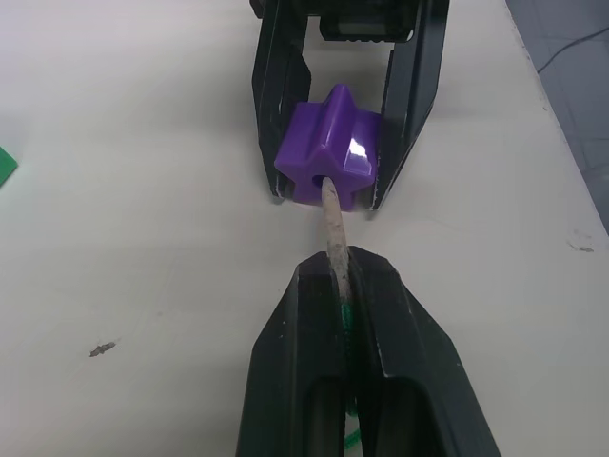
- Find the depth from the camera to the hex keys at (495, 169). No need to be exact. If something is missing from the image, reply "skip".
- skip
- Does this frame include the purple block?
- yes
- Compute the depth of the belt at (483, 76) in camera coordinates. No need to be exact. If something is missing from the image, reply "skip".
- skip
